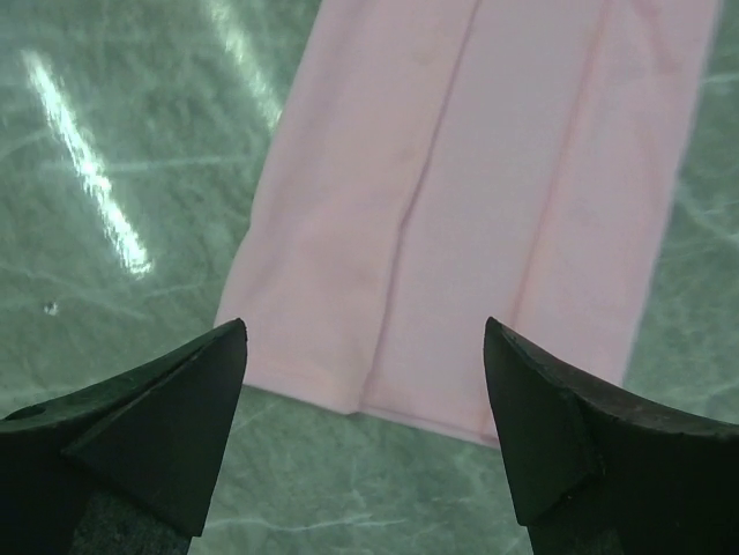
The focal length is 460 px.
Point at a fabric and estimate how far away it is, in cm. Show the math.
Pixel: (473, 161)
Edges: (274, 140), (660, 240)
Apparent span = √((660 - 274)² + (240 - 140)²) = 399 px
Real span ≈ 27.6 cm
Depth = focal length · real span / apparent span = 460 · 27.6 / 399 = 31.8 cm
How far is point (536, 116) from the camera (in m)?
0.312
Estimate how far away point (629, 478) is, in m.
0.061
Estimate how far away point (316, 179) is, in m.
0.285
